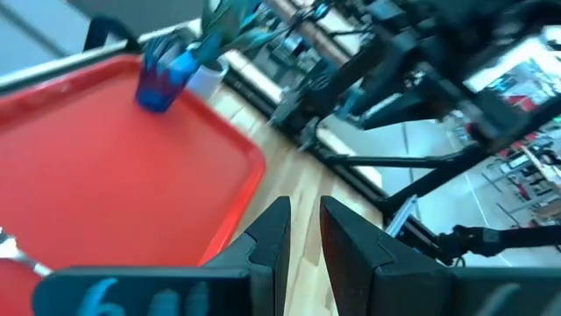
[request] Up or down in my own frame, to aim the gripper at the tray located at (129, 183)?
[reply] down
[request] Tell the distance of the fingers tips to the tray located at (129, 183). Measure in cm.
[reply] 39.1
